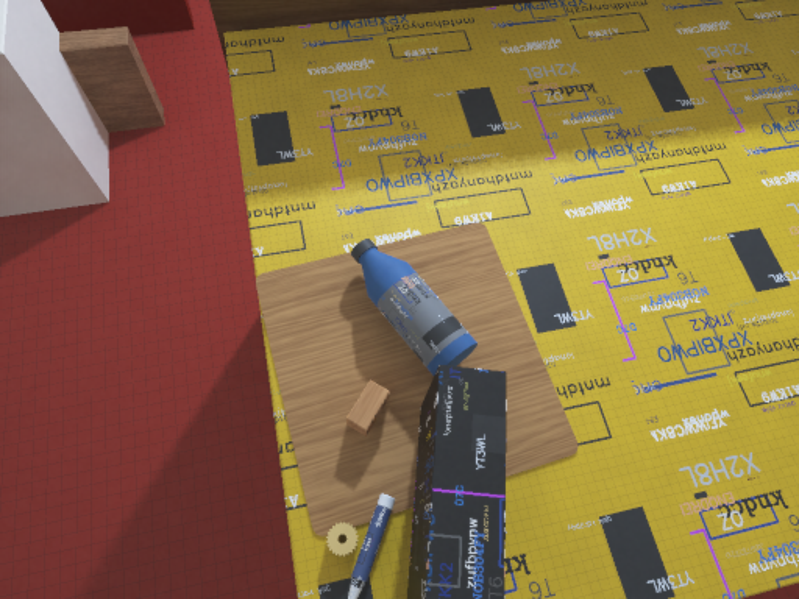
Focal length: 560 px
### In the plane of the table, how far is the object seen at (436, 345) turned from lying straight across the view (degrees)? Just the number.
52

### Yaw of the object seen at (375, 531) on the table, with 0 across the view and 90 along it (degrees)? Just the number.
70

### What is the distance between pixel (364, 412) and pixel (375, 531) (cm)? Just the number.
12

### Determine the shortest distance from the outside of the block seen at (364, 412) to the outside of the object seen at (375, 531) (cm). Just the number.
6

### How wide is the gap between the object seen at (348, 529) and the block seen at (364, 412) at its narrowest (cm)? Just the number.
9

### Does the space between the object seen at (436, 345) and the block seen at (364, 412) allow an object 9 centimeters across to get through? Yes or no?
No.

